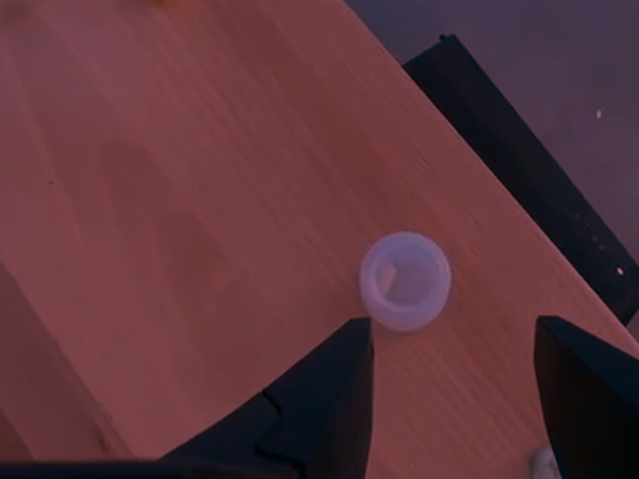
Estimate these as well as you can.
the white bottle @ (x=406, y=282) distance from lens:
19.5 cm
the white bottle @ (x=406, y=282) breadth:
3.2 cm
